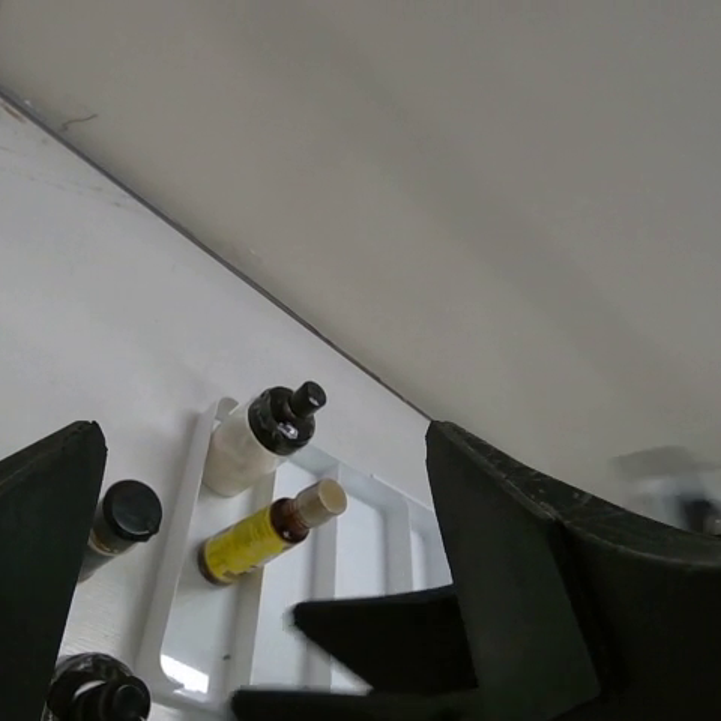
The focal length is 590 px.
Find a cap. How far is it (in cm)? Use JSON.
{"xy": [320, 502], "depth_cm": 41.0}
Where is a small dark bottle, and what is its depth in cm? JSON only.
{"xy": [129, 509], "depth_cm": 36.7}
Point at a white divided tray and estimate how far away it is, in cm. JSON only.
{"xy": [214, 639], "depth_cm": 46.7}
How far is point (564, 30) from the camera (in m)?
0.551
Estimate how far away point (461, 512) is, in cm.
12.0
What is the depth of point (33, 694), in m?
0.107
